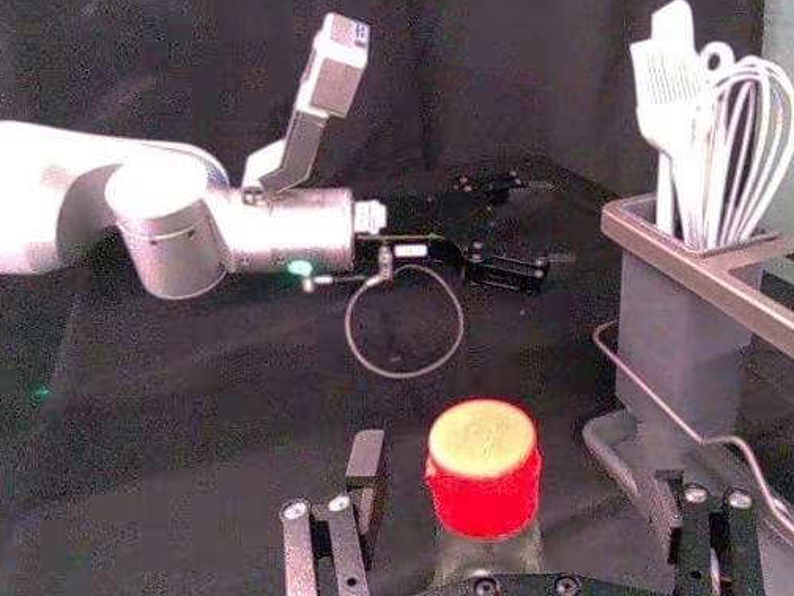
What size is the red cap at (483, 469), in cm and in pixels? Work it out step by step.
True span ≈ 3.4 cm
Edges: (483, 399), (483, 536)
Span in the image = 536 - 399 = 137 px
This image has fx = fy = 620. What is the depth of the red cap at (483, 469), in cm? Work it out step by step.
Depth = focal length · true span / span in the image = 620 · 3.4 / 137 = 15.4 cm
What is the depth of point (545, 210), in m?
0.723
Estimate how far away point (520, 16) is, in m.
0.831
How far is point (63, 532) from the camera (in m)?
0.353
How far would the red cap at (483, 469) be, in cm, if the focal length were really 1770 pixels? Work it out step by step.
Depth = focal length · true span / span in the image = 1770 · 3.4 / 137 = 43.9 cm
